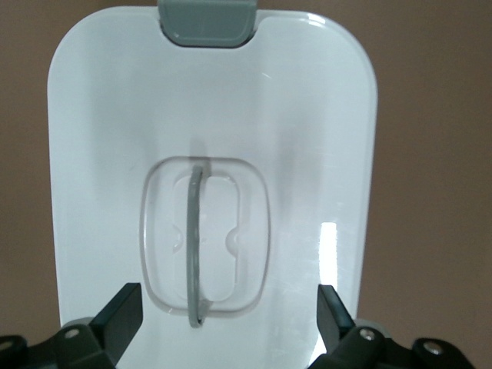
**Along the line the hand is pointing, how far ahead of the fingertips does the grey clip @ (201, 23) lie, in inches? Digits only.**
1.7

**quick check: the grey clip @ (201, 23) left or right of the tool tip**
left

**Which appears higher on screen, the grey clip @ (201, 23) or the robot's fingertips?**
the grey clip @ (201, 23)

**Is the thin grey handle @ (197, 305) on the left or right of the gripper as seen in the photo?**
left

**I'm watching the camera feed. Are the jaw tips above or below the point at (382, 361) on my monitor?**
above

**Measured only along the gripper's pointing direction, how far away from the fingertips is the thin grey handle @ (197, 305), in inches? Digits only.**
1.9

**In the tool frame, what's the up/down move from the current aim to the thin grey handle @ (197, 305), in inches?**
1.1 down

